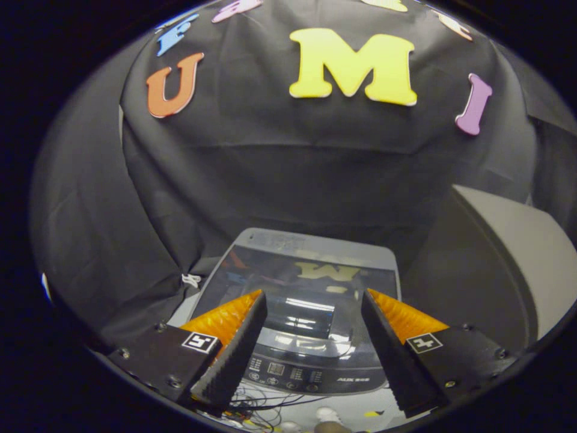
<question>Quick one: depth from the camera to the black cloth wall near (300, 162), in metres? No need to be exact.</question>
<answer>0.58 metres.</answer>
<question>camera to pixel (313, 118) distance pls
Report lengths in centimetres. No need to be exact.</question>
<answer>48 centimetres.</answer>
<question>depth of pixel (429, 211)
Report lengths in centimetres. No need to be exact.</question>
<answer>58 centimetres.</answer>
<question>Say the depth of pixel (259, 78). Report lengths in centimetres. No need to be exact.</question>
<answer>42 centimetres.</answer>
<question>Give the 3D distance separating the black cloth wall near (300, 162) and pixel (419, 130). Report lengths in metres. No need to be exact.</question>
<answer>0.39 metres.</answer>
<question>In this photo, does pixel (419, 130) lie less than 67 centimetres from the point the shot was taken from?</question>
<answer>Yes.</answer>
